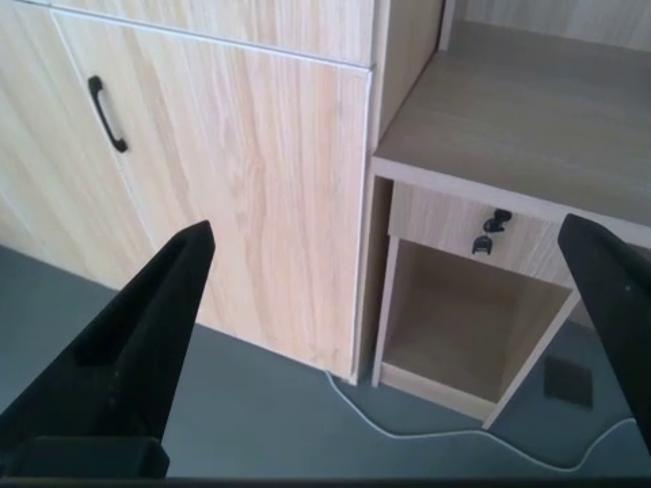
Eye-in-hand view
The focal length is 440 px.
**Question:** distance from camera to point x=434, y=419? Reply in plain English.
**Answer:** Seen from the camera, point x=434, y=419 lies at a depth of 41.1 in.

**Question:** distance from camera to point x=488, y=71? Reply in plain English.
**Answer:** Seen from the camera, point x=488, y=71 lies at a depth of 27.8 in.

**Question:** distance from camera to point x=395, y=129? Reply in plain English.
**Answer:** Seen from the camera, point x=395, y=129 lies at a depth of 23.7 in.

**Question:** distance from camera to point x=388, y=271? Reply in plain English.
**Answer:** Seen from the camera, point x=388, y=271 lies at a depth of 29.7 in.

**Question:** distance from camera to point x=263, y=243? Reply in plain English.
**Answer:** Seen from the camera, point x=263, y=243 lies at a depth of 30.9 in.

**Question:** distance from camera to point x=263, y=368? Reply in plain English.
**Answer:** Seen from the camera, point x=263, y=368 lies at a depth of 44.8 in.

